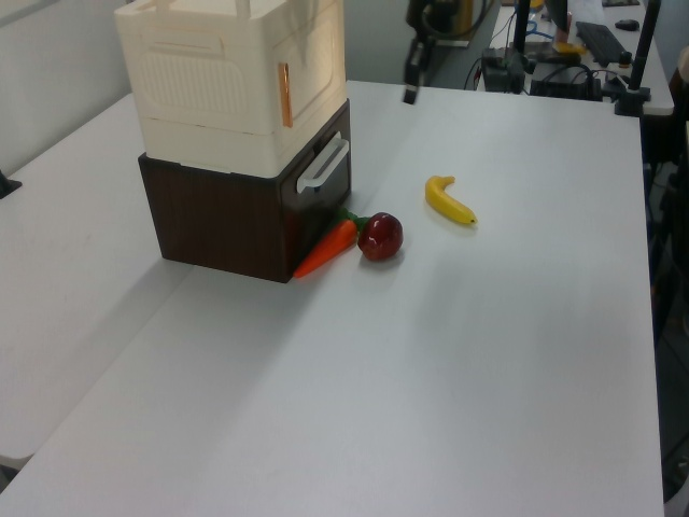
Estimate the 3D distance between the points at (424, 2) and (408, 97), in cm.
16.2
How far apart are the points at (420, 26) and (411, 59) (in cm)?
4.9
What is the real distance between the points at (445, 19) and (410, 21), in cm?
5.2
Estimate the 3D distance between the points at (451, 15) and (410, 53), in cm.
8.7
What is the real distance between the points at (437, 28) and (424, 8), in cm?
3.6
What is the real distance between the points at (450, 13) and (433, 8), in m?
0.029
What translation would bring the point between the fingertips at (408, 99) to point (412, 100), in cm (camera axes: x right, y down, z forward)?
0.6, 0.4, -0.9
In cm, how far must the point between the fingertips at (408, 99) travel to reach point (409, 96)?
1.7
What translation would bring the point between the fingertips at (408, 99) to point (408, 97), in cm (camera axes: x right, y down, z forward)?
-0.2, 0.1, -1.7
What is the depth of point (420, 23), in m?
0.978
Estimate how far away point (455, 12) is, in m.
0.982
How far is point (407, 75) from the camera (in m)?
1.033
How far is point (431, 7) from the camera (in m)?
0.978
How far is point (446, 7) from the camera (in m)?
0.959
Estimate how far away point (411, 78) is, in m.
1.038
